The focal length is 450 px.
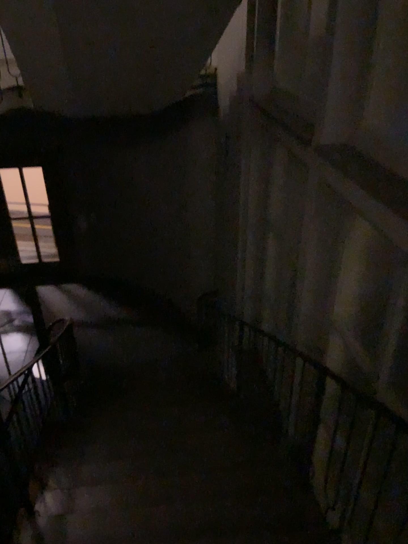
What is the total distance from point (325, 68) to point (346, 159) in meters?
0.53

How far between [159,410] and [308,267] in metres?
2.07

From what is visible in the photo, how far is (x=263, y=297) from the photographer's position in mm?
4551

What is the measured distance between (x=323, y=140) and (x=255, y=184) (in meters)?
1.86

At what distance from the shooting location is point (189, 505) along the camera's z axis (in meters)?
2.58

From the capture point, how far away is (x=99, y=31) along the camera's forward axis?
2.86 meters

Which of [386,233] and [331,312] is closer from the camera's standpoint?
[386,233]

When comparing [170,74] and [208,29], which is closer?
[208,29]

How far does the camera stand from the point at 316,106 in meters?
2.74

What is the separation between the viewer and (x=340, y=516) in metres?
2.23

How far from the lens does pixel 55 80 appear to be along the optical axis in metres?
3.60

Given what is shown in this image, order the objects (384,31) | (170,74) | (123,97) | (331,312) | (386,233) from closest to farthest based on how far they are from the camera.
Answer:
(386,233), (384,31), (331,312), (170,74), (123,97)

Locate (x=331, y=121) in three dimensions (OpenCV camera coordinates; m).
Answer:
(0.72, -0.81, 2.54)

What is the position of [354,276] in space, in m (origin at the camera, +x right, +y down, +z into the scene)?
(0.96, 0.06, 2.89)

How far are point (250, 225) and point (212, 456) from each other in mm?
2319

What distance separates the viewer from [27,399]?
268 centimetres

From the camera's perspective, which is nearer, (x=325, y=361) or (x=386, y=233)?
(x=386, y=233)

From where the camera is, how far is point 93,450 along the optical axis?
3422 millimetres

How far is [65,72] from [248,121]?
1660mm

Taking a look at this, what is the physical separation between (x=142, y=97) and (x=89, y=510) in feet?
11.0

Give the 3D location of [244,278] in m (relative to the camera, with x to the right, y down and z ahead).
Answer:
(0.45, 0.13, 4.94)

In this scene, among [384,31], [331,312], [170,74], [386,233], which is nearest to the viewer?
[386,233]

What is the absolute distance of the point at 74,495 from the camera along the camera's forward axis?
2.77m
